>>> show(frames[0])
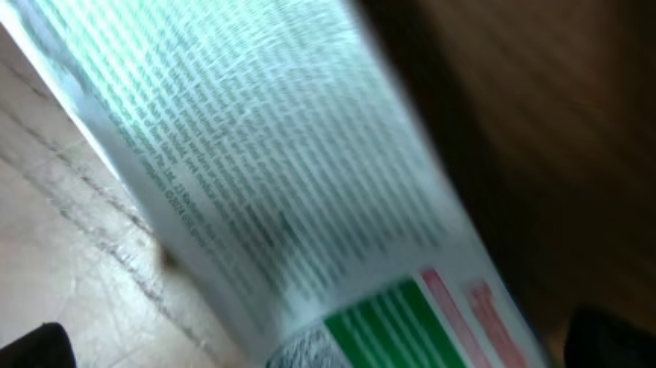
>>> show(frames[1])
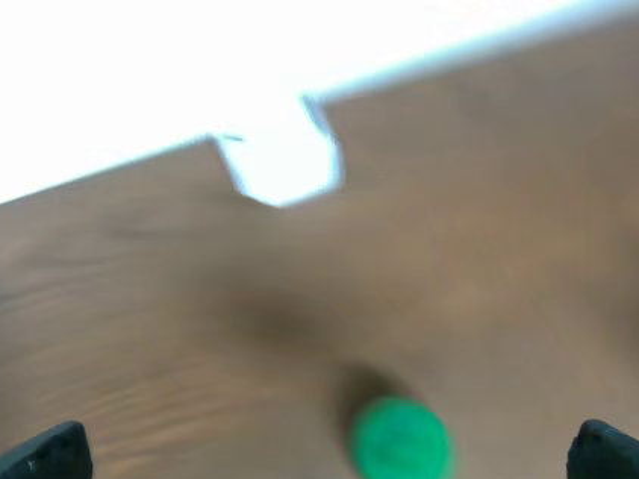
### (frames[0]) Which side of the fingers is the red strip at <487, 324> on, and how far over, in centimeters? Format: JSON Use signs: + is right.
{"right_cm": 3.3}

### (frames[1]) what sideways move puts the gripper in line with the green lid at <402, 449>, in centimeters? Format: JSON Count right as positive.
{"right_cm": 5.5}

